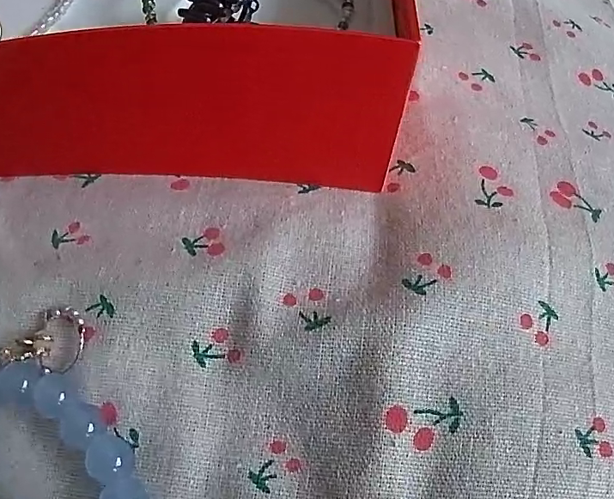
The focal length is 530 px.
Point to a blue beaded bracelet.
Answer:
(45, 488)

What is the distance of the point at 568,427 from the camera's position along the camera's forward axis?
0.380ft

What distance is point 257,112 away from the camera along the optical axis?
131 millimetres

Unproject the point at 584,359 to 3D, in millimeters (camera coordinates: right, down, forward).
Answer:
(75, 25, 127)

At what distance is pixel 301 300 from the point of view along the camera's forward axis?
133 millimetres

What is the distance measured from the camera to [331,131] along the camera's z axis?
13.5cm

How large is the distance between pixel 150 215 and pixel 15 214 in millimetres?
45

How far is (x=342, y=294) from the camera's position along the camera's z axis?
0.439 ft

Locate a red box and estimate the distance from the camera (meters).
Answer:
(139,118), 0.133 meters

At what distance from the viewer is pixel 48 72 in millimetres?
117

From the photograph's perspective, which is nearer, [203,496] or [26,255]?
[203,496]

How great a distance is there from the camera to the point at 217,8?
124 mm

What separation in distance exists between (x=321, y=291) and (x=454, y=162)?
62 mm

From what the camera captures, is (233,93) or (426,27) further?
(426,27)

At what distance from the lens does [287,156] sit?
5.69 inches

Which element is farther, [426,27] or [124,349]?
[426,27]

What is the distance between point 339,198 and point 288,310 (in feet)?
0.127

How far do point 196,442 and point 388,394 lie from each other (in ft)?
0.152

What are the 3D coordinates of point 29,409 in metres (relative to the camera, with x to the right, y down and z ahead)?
(-0.070, 0.038, 0.115)
